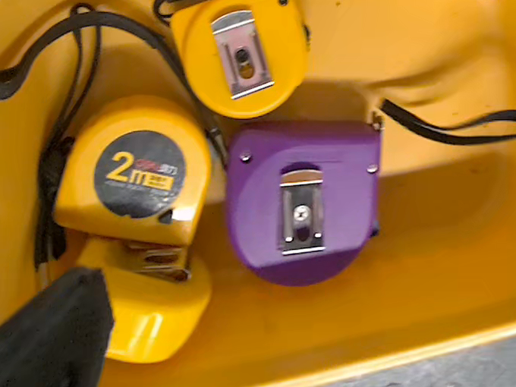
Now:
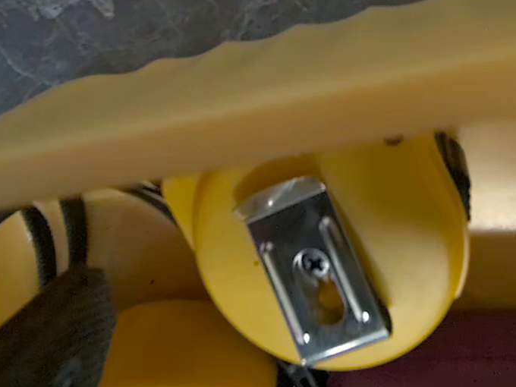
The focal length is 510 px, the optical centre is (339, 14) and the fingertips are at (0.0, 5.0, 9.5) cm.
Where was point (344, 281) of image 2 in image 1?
[255, 60]
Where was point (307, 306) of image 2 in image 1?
[237, 72]
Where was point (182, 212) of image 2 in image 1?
[180, 31]
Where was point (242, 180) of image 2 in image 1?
[216, 12]
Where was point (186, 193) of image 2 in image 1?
[185, 20]
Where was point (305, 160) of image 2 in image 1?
[246, 7]
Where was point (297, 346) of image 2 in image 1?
[228, 92]
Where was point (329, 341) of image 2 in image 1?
[246, 87]
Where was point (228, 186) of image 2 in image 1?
[208, 15]
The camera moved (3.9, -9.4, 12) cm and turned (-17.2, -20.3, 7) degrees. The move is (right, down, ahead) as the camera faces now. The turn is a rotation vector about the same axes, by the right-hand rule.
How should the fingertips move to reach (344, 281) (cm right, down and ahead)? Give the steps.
In image 1: (255, 60)
Lens distortion: small
Corrected for the turn = (255, 60) rotated by (17.2, 20.3, -7) degrees = (435, -98)
Shift in y = -98 - 281 = -379 px
Pixels from centre = -98 - 14 = -112 px
Depth = (focal length · move down - pixels from centre · move ahead) / shift = (510 · (-9.4) - (-112) · 12) / (-379) = (-4794 - (-1344)) / (-379) = -3450 / (-379) = 9.1 cm
Right of the camera ≈ 0.1 cm
Down from the camera ≈ 4.5 cm
Offset = (right, down, depth) - fingertips = (0.1, 4.5, 9.1) - (0.0, 5.0, 9.5) = (0.1, -0.5, -0.4) cm
If I closed now, would that point be between the fingertips? yes
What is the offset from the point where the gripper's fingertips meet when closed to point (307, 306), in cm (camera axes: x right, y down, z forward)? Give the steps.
In image 1: (237, 72)
Lens distortion: small
Corrected for the turn = (237, 72) rotated by (17.2, 20.3, -7) degrees = (419, -83)
Shift in y = -83 - 306 = -389 px
Pixels from centre = -83 - 14 = -97 px
Depth = (focal length · move down - pixels from centre · move ahead) / shift = (510 · (-9.4) - (-97) · 12) / (-389) = (-4794 - (-1164)) / (-389) = -3630 / (-389) = 9.3 cm
Right of the camera ≈ -0.6 cm
Down from the camera ≈ 5.0 cm
Offset = (right, down, depth) - fingertips = (-0.6, 5.0, 9.3) - (0.0, 5.0, 9.5) = (-0.6, 0.0, -0.2) cm
If I closed now, would that point be between the fingertips? yes
